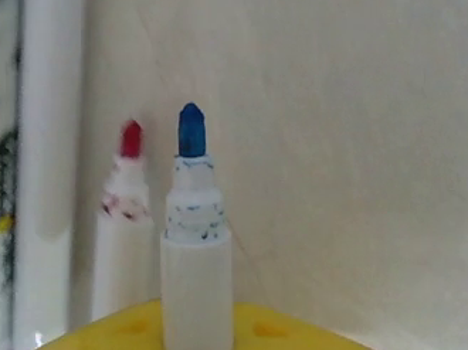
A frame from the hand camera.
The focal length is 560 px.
Prompt: Which lateral direction should the end effector move to line up with the red-tipped pen seen at (125,227)?
Response: left

Prompt: Is the Euclidean distance from the gripper fingertips to the uncapped blue-tipped pen seen at (192,206) greater than 2 centimeters? Yes or no?
Response: yes

Prompt: With this view, which vertical direction should the gripper go to avoid bumping into the red-tipped pen seen at (125,227)?
Response: down

